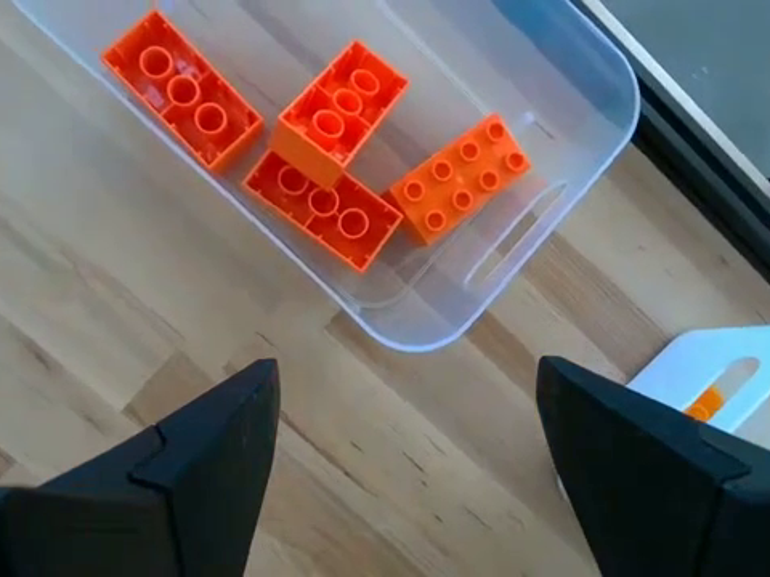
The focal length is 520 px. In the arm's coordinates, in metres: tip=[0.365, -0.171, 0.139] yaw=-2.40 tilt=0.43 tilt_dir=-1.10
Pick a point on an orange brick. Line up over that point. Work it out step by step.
Orange brick: pixel (470, 170)
Spot straight below the gripper: (348, 341)
Error right in the picture ≈ 0.056 m
Error up in the picture ≈ 0.082 m
Picture right, in the arm's axes = (cos(yaw), sin(yaw)) = (cos(-2.40), sin(-2.40)) = (-0.737, -0.675)
Picture up, in the arm's axes = (-sin(yaw), cos(yaw)) = (0.675, -0.737)
Move = error right × picture right + error up × picture up = 0.056 × (-0.737, -0.675) + 0.082 × (0.675, -0.737) = (0.014, -0.098) m
Goal = tip + move = (0.365, -0.171) + (0.014, -0.098) = (0.379, -0.269) m
Distance to move = √(0.014² + (-0.098)²) = 0.099 m
Lined up to begin with (within 0.02 m)? 0.099 ≥ 0.02, so no
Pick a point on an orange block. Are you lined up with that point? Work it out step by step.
Orange block: pixel (153, 58)
Spot straight below the gripper: (348, 341)
Error right in the picture ≈ -0.088 m
Error up in the picture ≈ 0.123 m
Picture right, in the arm's axes = (cos(yaw), sin(yaw)) = (cos(-2.40), sin(-2.40)) = (-0.737, -0.675)
Picture up, in the arm's axes = (-sin(yaw), cos(yaw)) = (0.675, -0.737)
Move = error right × picture right + error up × picture up = -0.088 × (-0.737, -0.675) + 0.123 × (0.675, -0.737) = (0.148, -0.031) m
Goal = tip + move = (0.365, -0.171) + (0.148, -0.031) = (0.513, -0.202) m
Distance to move = √(0.148² + (-0.031)²) = 0.151 m
Lined up (within 0.02 m)? 0.151 ≥ 0.02, so no
